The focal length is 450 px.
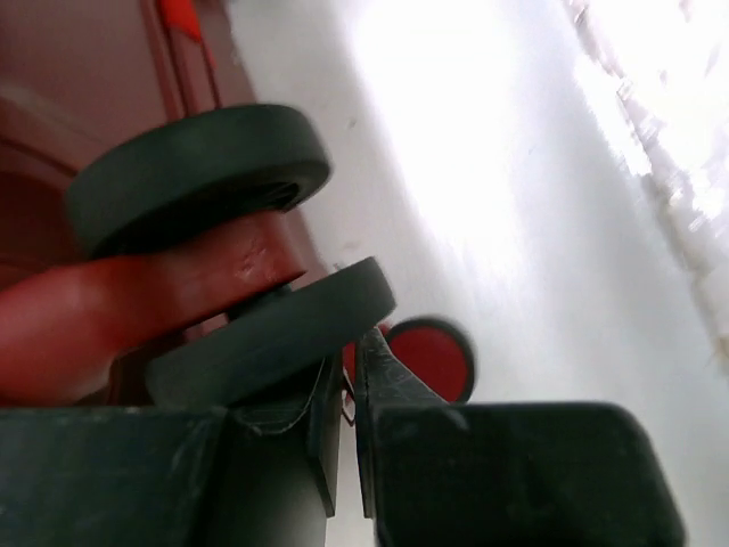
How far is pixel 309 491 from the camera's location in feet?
0.217

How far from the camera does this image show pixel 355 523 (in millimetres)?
271

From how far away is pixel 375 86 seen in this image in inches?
12.50

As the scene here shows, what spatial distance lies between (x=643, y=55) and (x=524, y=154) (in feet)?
0.296

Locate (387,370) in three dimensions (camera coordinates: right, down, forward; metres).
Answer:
(0.004, 0.020, 0.097)

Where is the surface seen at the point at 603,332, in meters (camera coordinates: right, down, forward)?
(0.133, 0.029, 0.250)

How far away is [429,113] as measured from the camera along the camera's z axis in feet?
0.989

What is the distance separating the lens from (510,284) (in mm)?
268

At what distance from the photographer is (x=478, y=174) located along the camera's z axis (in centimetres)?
28.5

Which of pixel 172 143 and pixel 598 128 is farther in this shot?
pixel 598 128

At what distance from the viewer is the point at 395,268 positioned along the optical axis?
29.0 cm

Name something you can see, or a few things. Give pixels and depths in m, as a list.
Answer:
- small red disc [439, 353]: 0.265 m
- dark-red bracket [114, 308]: 0.089 m

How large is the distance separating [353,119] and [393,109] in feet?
0.096

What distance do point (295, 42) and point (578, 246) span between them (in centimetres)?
25.7

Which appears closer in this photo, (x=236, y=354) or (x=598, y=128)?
(x=236, y=354)

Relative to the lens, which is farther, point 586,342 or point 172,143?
point 586,342

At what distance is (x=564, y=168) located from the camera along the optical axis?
27.0cm

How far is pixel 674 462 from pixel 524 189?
0.170 metres
